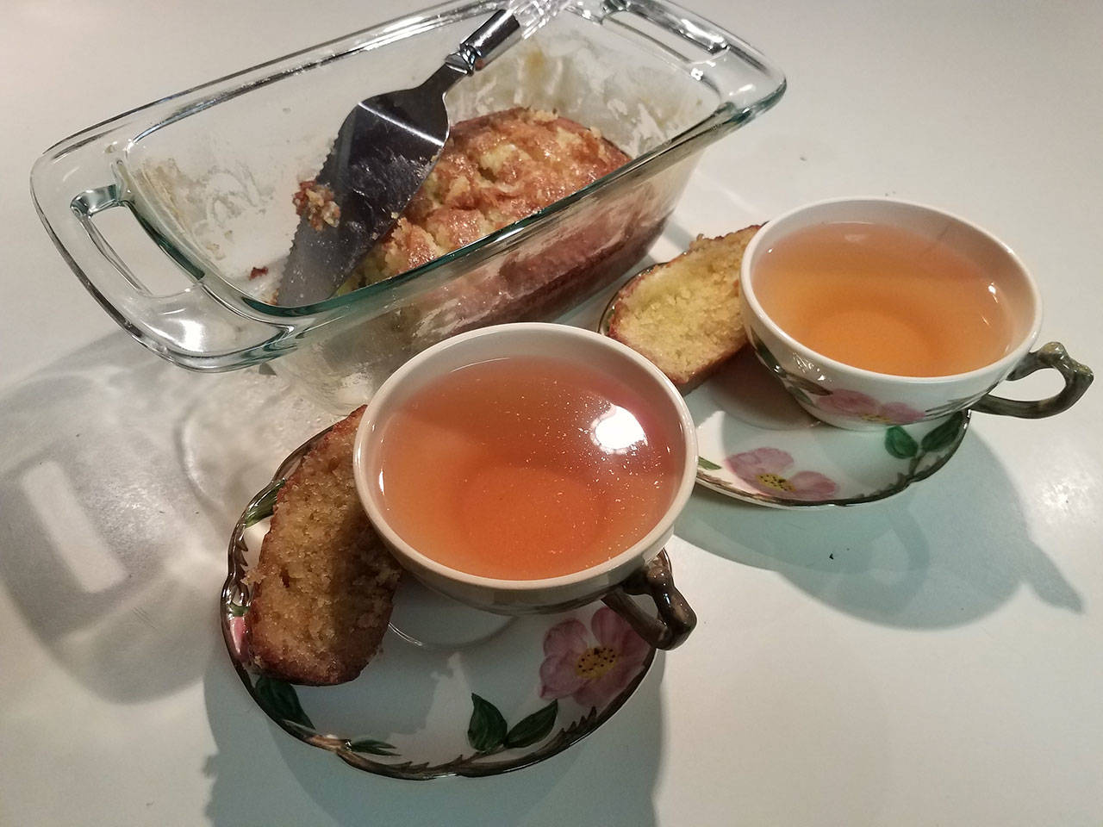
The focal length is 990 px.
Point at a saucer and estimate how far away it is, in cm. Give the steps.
Pixel: (445, 676)
Edge pixels: (223, 637), (623, 703)
Apparent size = √((623 - 223)² + (703 - 637)²) = 405 px
Physical size ≈ 12.0 cm
Distance from the camera = focal length · physical size / apparent size = 990 · 12.0 / 405 = 29.3 cm
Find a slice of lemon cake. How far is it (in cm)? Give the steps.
Pixel: (686, 309)
Edge pixels: (653, 362), (745, 227)
Apparent size = √((745 - 653)² + (362 - 227)²) = 163 px
Physical size ≈ 6.4 cm
Distance from the camera = focal length · physical size / apparent size = 990 · 6.4 / 163 = 38.9 cm
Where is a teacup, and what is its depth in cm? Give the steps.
Pixel: (893, 390)
Edge pixels: (740, 295), (1091, 374)
Apparent size = √((1091 - 740)² + (374 - 295)²) = 360 px
Physical size ≈ 12.5 cm
Distance from the camera = focal length · physical size / apparent size = 990 · 12.5 / 360 = 34.4 cm
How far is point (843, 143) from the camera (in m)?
0.515
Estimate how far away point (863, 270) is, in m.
0.385
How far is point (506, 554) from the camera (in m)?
0.297
